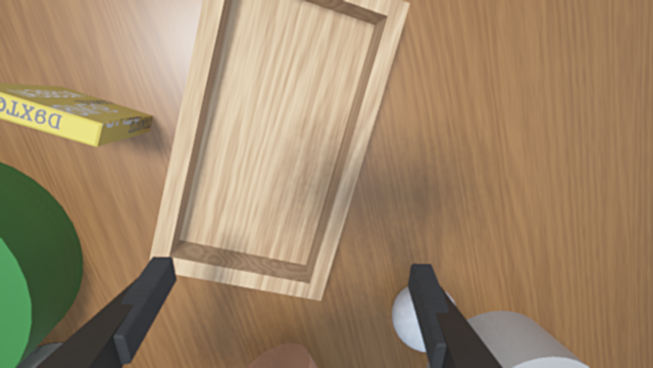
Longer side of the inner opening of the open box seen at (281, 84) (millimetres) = 138
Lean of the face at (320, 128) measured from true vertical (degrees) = 90
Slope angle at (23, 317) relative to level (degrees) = 0
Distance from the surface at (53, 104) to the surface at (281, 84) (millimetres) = 99
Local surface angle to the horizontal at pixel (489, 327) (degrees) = 90
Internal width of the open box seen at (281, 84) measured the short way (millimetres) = 72
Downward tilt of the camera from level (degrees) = 75
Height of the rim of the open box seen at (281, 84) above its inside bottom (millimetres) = 23
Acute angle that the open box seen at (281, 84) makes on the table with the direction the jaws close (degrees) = 76
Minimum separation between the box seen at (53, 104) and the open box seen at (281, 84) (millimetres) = 19
